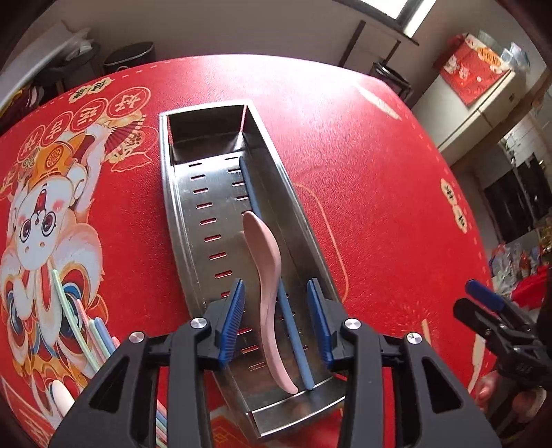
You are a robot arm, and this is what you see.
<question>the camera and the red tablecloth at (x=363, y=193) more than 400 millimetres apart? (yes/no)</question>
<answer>no</answer>
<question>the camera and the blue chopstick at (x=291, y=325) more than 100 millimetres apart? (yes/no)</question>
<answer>yes</answer>
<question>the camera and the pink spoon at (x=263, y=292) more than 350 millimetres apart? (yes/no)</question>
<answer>no</answer>
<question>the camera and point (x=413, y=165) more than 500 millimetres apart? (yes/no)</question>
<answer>no</answer>
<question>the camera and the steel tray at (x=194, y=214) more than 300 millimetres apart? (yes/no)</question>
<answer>no</answer>
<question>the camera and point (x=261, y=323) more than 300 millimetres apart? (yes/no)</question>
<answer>no</answer>
